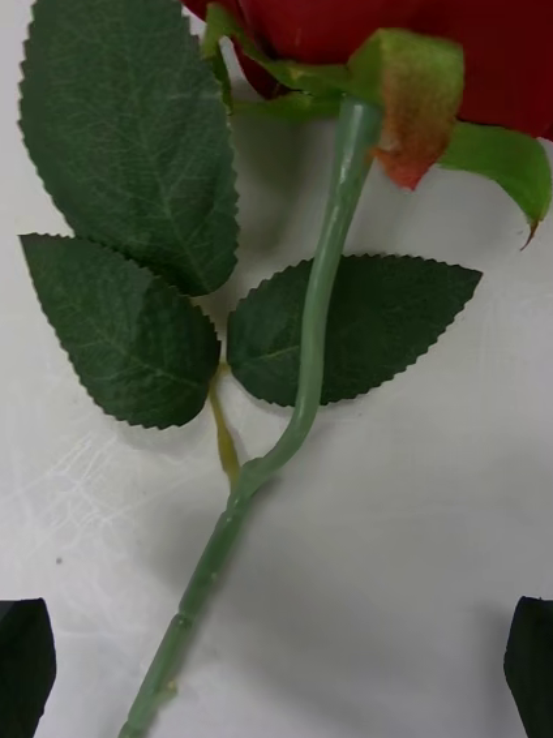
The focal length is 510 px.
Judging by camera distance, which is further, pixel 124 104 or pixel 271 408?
pixel 271 408

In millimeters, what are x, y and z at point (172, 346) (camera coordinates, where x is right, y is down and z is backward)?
(-22, -5, -109)

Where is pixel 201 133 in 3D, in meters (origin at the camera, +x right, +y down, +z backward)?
(-0.013, -0.041, -0.089)

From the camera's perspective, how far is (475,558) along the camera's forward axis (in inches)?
4.67

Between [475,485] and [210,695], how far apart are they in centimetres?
8.6

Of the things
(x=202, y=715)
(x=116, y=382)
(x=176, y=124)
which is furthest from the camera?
(x=202, y=715)

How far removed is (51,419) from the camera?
137mm

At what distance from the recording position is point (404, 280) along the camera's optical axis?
0.366 ft

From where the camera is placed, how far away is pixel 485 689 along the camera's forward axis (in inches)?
4.70

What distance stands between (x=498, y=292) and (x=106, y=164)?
8.7 centimetres

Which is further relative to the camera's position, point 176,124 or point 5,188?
point 5,188

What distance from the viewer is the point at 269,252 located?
0.123 metres

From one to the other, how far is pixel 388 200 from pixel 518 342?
0.145 ft

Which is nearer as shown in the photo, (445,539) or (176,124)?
(176,124)

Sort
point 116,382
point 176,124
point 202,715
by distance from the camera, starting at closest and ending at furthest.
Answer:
point 176,124 < point 116,382 < point 202,715

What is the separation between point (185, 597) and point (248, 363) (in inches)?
2.51

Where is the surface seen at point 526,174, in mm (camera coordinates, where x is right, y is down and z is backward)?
(53, -42, -107)

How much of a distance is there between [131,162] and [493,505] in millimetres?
106

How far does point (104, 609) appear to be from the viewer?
137mm

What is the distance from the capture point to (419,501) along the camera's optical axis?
0.395 ft

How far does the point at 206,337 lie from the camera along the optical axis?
11.4 centimetres

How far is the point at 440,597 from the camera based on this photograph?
4.74 inches

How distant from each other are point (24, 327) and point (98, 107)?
0.068 meters
